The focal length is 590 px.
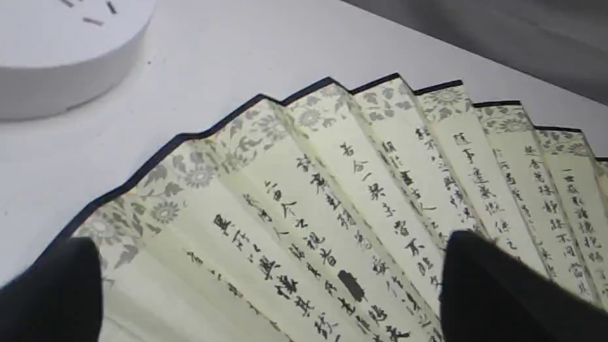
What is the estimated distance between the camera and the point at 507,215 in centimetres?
35.0

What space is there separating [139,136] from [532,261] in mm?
223

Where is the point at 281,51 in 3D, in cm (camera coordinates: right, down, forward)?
(-1.3, -7.0, 33.7)

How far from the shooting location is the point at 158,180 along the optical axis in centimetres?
24.5

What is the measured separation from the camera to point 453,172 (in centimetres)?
35.1

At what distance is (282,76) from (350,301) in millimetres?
131

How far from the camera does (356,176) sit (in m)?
0.307

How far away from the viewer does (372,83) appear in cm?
35.7

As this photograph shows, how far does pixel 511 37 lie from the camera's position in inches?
54.97

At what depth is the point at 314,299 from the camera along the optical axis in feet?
0.829

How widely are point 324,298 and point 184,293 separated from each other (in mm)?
63

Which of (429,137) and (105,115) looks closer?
(105,115)

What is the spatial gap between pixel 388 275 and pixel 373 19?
200mm

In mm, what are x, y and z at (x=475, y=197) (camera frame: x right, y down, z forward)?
(98, 15, 347)

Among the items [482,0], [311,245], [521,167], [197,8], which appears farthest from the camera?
[482,0]

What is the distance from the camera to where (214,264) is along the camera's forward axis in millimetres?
238

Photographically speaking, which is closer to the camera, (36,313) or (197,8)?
(36,313)

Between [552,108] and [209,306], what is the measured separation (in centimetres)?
33.0

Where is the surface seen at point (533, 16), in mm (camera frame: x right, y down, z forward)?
(519, -352, 1360)

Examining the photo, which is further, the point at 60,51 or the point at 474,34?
the point at 474,34

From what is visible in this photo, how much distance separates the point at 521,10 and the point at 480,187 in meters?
1.125

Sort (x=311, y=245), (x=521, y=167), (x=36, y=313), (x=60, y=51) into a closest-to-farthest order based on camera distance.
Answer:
1. (x=36, y=313)
2. (x=60, y=51)
3. (x=311, y=245)
4. (x=521, y=167)

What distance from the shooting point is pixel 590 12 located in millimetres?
1369
